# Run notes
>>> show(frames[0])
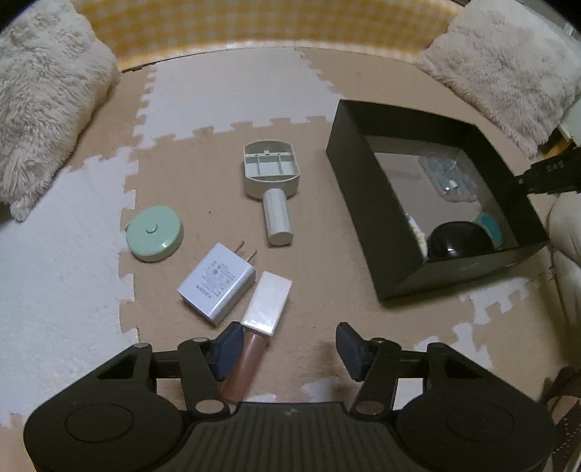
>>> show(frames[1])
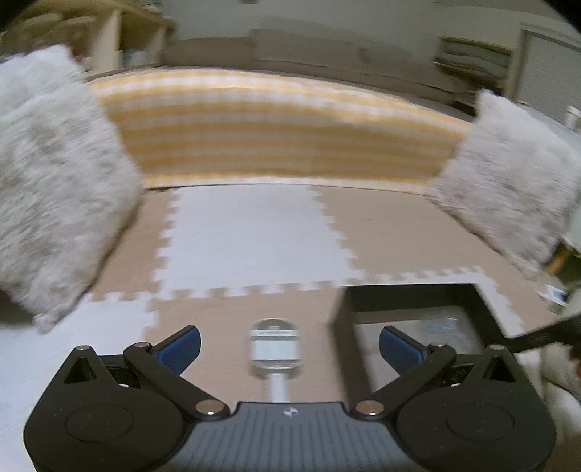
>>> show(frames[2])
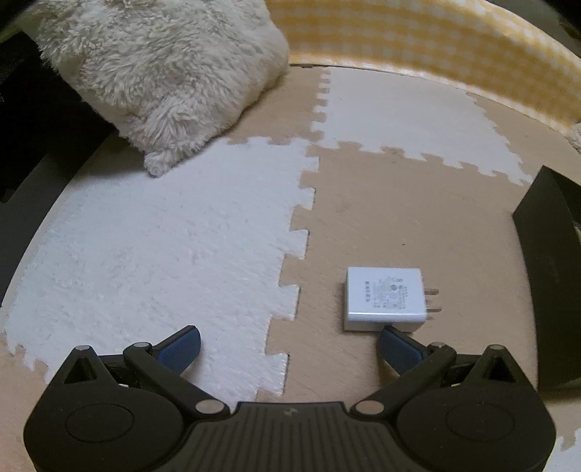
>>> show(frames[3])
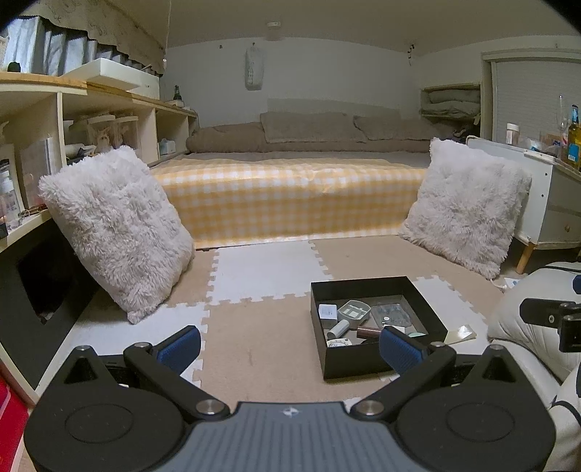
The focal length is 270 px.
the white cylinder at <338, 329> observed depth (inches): 17.5
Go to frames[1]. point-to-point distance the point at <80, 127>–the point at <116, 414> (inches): 15.6
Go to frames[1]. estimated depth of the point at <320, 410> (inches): 2.4
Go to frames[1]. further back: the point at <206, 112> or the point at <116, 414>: point at <206, 112>
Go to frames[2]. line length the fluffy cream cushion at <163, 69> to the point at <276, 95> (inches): 7.3
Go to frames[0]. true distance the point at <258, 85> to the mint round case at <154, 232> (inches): 11.0
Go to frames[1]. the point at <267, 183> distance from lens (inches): 21.8
